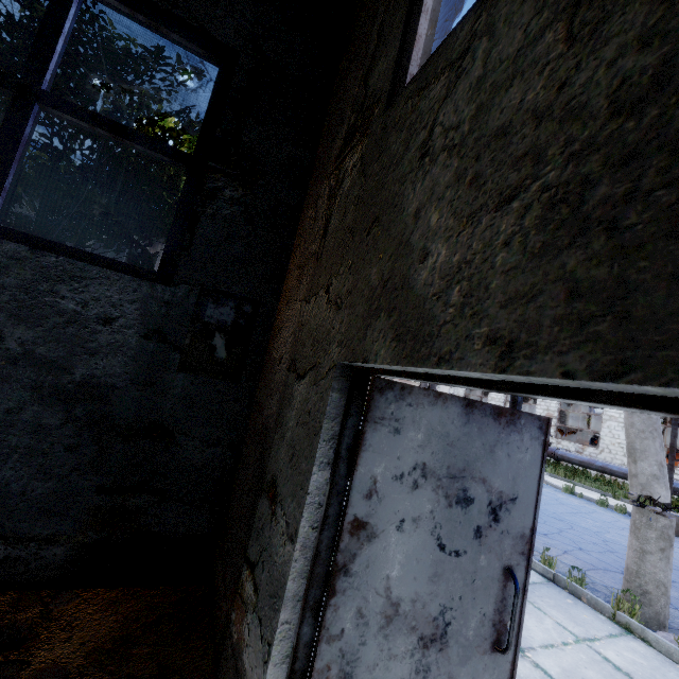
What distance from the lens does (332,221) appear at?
2.54 metres

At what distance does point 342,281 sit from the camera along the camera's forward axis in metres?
2.04

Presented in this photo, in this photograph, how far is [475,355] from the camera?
3.12ft

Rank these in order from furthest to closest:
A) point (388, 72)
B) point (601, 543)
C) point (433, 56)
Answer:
point (601, 543), point (388, 72), point (433, 56)

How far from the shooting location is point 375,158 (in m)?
2.07

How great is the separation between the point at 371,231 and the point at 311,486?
137 centimetres

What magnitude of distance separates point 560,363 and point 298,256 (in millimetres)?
2804

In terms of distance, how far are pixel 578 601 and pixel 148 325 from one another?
6497 millimetres

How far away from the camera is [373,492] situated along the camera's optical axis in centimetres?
176

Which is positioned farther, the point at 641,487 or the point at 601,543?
the point at 601,543

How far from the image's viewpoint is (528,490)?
2.00m

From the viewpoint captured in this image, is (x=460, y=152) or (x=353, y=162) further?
(x=353, y=162)

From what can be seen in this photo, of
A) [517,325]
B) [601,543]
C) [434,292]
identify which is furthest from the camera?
[601,543]

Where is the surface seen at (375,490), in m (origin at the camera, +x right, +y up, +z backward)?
(0.18, -0.79, -1.77)

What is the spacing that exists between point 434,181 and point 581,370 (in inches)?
39.2

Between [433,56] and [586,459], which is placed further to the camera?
[586,459]

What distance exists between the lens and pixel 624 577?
4758 millimetres

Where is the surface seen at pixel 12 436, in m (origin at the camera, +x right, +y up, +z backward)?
(-2.53, -0.75, -2.63)

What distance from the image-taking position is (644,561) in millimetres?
4559

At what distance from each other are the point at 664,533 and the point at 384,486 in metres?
5.27

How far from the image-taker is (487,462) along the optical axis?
1941 mm

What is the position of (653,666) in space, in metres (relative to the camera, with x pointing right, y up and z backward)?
(3.35, -3.49, -3.62)

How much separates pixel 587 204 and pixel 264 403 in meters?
2.67
